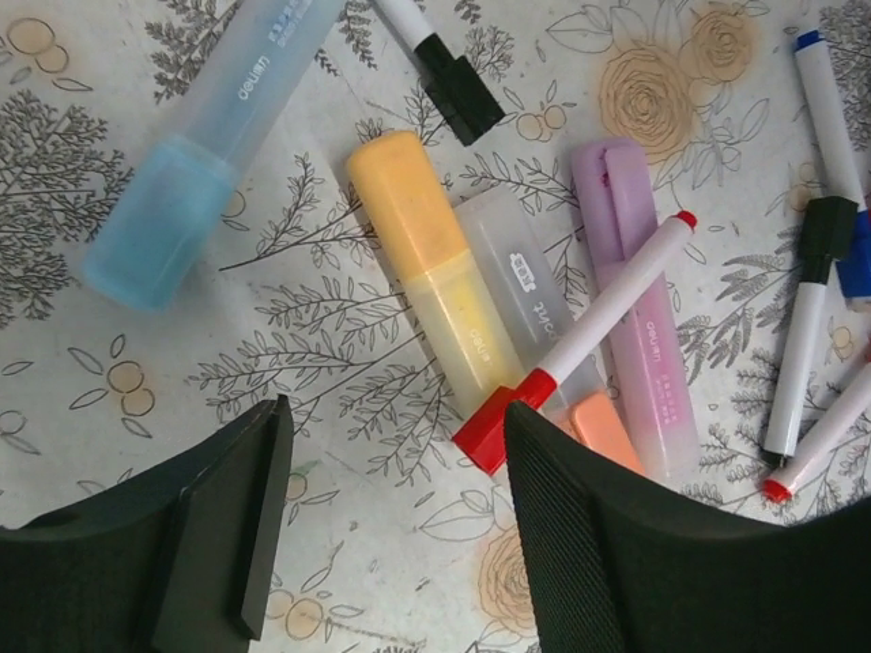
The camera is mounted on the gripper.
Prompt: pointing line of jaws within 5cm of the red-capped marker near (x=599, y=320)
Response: No

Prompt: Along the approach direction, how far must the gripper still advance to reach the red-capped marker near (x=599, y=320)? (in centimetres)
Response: 3.5cm

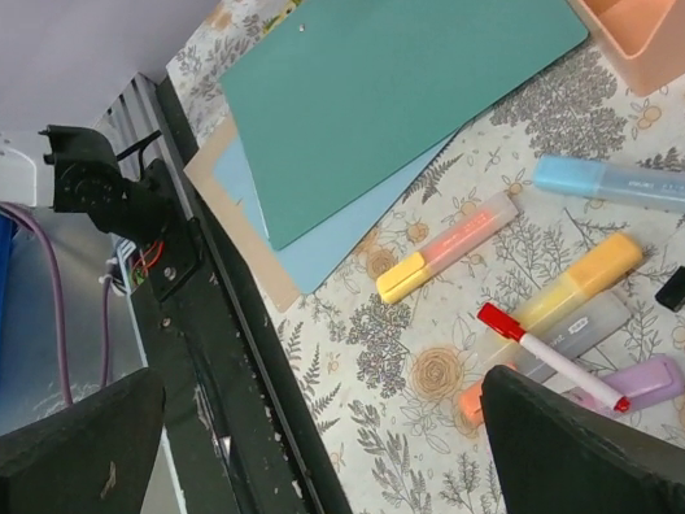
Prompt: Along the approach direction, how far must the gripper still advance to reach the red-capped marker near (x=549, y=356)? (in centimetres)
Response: 11.2cm

